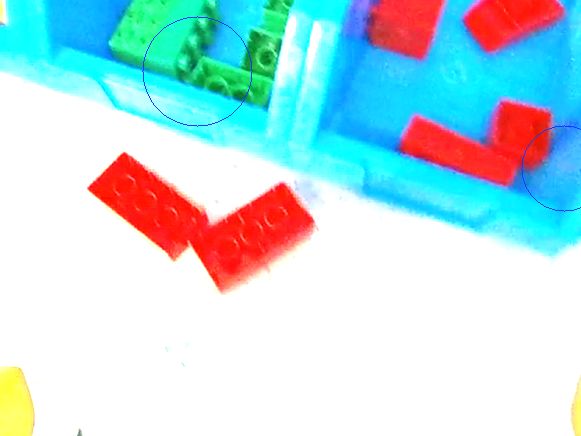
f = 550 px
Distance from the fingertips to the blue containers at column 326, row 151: 7.7 inches.
